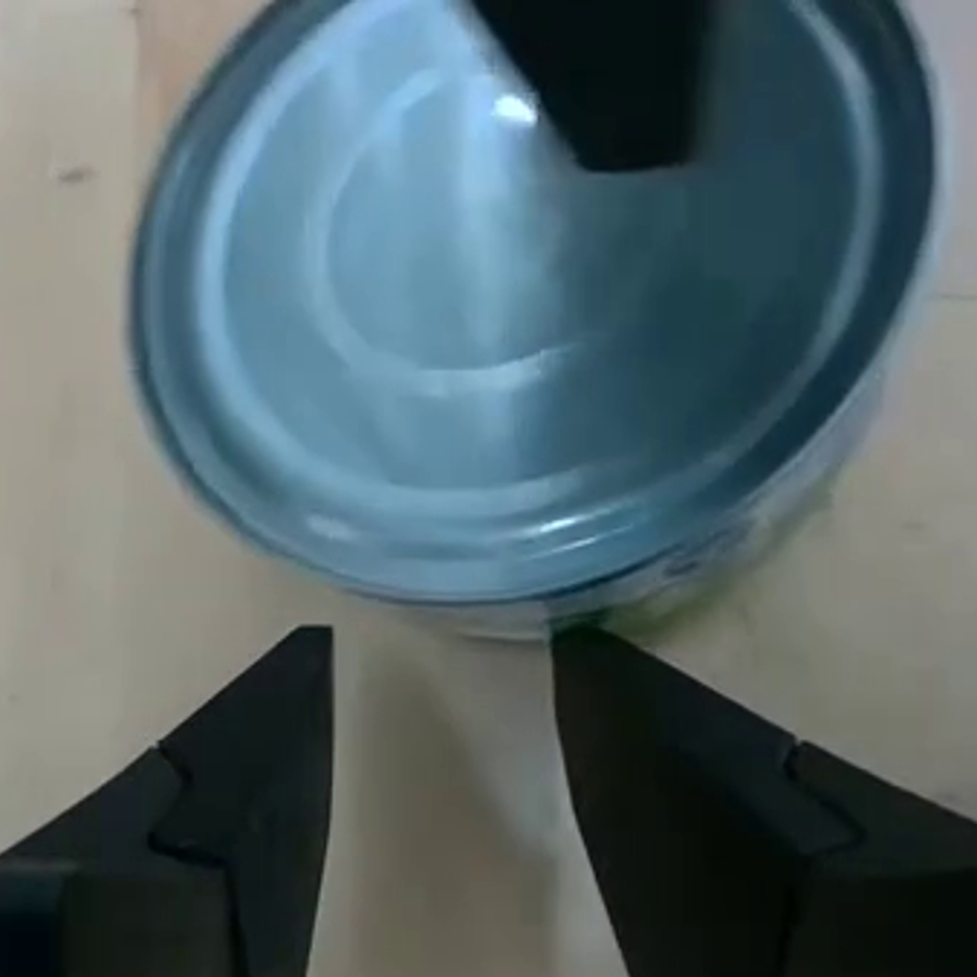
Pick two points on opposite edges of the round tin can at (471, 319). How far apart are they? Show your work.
Actual size ≈ 8.4 cm
Opposite edges: (131, 319), (903, 319)
Size in pixels = 903 − 131 = 772 px
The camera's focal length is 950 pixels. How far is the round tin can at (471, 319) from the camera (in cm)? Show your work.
Depth = focal length × actual size / size in pixels = 950 × 8.4 / 772 = 10.3 cm
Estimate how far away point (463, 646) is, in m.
0.13
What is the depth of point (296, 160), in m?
0.12
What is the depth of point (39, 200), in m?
0.18
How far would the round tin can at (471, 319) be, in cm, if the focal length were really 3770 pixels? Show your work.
Depth = focal length × actual size / size in pixels = 3770 × 8.4 / 772 = 41.0 cm
